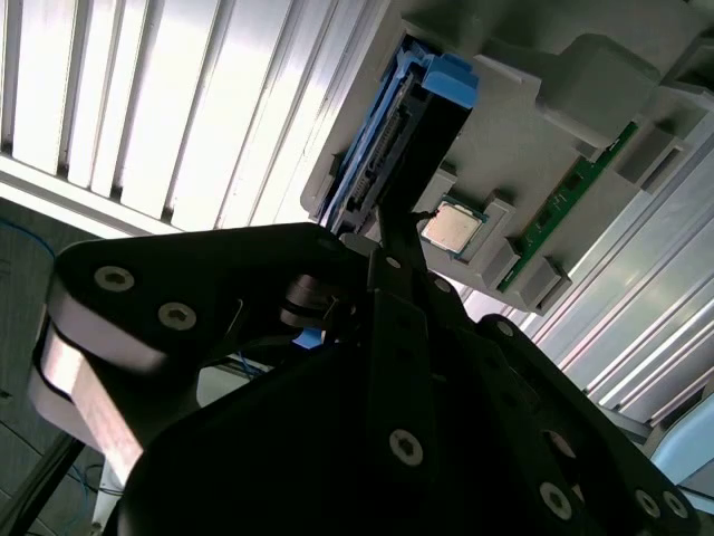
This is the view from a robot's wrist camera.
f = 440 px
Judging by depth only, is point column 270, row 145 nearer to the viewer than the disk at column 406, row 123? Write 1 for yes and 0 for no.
0
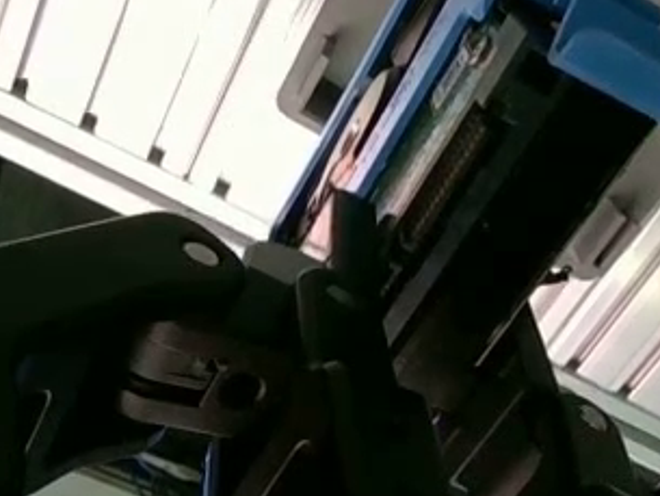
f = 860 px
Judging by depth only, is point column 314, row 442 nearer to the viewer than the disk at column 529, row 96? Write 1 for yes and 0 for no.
1
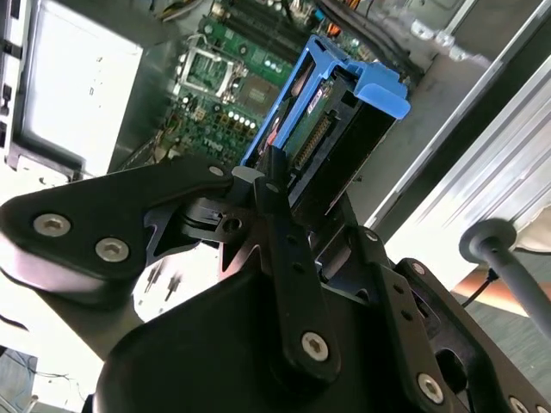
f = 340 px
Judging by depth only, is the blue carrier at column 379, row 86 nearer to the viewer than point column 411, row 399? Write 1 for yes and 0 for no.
0
